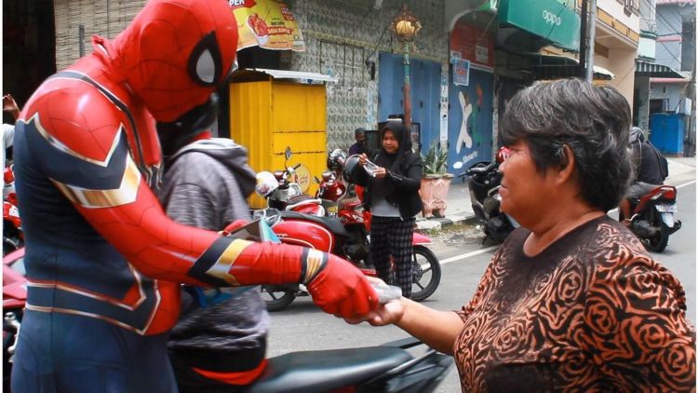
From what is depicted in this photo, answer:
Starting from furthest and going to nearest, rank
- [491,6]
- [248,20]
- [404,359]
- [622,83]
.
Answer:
[622,83], [491,6], [248,20], [404,359]

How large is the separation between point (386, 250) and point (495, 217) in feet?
10.4

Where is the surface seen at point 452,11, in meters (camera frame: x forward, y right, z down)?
(14.64, 2.21, -3.93)

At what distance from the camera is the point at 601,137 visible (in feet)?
4.62

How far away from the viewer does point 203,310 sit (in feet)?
6.36

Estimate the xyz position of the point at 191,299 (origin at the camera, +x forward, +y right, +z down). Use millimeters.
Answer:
(1828, -419, 273)

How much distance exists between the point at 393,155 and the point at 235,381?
3.74m

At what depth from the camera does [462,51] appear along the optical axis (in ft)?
51.6

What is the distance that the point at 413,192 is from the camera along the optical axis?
5406 millimetres

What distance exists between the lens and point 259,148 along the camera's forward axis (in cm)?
953

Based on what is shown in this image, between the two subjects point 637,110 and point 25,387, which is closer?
point 25,387

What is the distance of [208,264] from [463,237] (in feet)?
27.5

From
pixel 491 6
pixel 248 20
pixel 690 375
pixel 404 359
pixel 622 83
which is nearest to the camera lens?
pixel 690 375

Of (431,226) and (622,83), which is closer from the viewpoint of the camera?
(431,226)

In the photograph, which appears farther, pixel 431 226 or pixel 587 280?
pixel 431 226

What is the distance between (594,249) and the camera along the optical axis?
1370 mm

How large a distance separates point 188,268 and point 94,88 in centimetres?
45

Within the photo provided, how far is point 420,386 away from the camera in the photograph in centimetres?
219

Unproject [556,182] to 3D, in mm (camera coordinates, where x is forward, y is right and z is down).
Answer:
(1471, 443, -29)

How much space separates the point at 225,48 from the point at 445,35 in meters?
13.8

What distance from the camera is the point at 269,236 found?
1650 millimetres

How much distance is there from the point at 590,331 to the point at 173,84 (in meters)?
1.03

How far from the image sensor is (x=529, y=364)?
1.39 m
